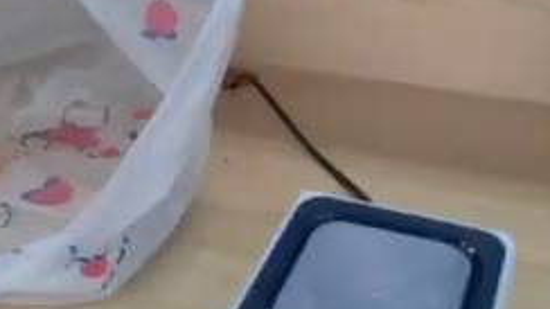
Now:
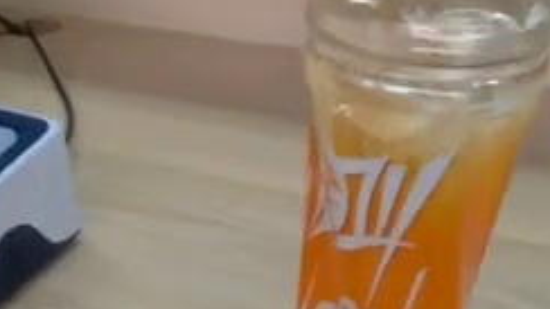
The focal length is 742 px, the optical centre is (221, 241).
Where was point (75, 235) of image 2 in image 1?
out of view
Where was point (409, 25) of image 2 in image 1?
out of view
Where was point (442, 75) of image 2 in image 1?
out of view
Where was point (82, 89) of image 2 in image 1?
[343, 157]
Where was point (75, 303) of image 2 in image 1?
out of view
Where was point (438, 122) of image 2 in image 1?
out of view
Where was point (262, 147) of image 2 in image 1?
out of view
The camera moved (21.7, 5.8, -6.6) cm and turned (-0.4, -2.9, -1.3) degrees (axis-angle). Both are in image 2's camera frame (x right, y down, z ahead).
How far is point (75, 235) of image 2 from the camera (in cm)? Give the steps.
In image 1: out of view, so can't triangulate
Estimated depth ≈ 41.2 cm
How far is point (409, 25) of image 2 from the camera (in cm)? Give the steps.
In image 1: out of view, so can't triangulate
Estimated depth ≈ 17.8 cm
